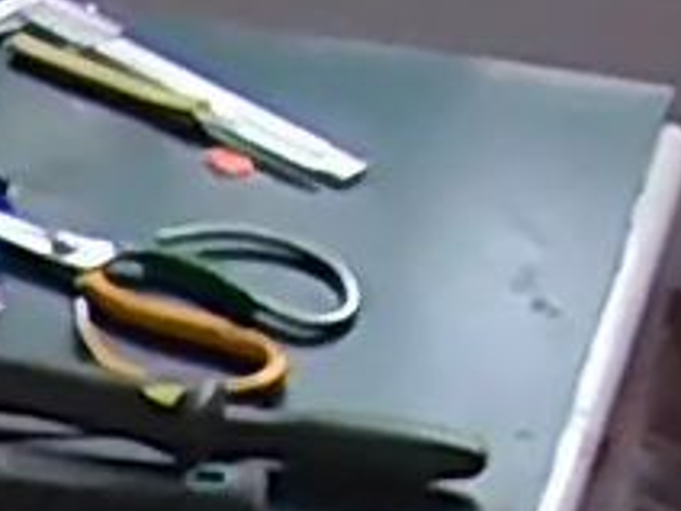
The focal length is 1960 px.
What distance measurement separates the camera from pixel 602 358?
73.7cm

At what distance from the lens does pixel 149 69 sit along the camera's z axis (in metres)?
0.906

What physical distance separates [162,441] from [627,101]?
352 mm

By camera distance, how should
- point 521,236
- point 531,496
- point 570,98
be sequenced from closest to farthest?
1. point 531,496
2. point 521,236
3. point 570,98

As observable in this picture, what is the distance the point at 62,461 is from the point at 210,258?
0.152 metres

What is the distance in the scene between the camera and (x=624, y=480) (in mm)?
1199

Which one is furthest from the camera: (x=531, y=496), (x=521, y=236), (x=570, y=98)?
(x=570, y=98)

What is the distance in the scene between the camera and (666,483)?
3.991 ft

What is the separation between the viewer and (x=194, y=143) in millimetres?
882

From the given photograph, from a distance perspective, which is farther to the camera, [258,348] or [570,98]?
[570,98]

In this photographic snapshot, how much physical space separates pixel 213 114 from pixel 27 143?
123mm

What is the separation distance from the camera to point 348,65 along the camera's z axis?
1.013 metres

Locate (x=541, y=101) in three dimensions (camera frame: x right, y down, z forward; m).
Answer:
(0.094, -0.073, 0.940)

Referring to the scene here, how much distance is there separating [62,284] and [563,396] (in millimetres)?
199

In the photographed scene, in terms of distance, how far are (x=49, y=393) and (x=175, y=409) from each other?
47 millimetres

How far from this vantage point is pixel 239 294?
0.771m

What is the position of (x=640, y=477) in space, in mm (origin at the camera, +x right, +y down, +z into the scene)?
(182, 135, 1208)

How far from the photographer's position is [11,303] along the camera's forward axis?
75.4 cm

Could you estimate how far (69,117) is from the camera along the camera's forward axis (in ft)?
3.048

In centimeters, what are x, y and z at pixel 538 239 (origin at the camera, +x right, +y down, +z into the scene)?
(8.1, -0.7, 81.8)

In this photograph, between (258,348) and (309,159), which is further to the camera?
(309,159)

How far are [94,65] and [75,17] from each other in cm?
4.9
